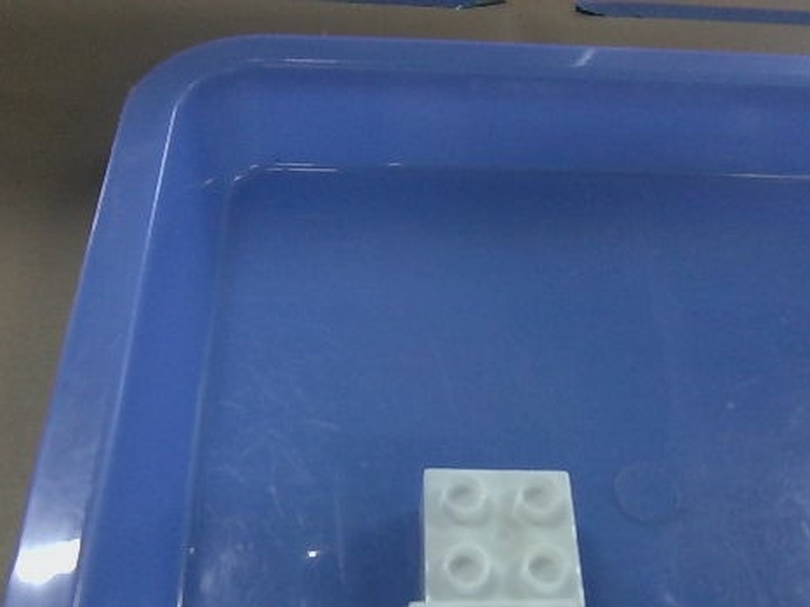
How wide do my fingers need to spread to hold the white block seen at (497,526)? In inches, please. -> 1.2
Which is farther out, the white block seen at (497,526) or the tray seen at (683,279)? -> tray
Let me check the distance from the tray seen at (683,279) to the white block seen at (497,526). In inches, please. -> 4.4
